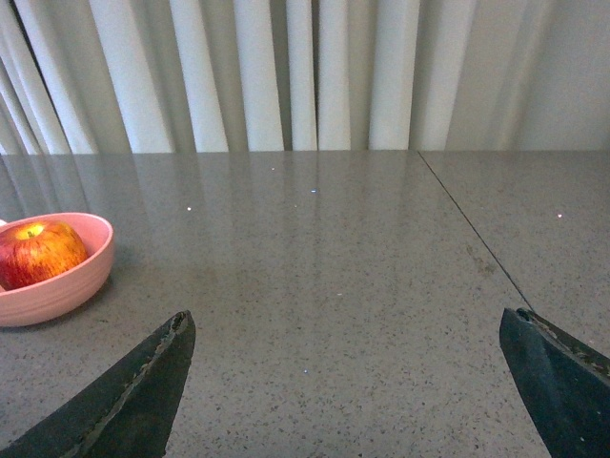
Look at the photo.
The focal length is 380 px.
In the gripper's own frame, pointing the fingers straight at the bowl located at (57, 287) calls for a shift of 207 mm left and 119 mm down.
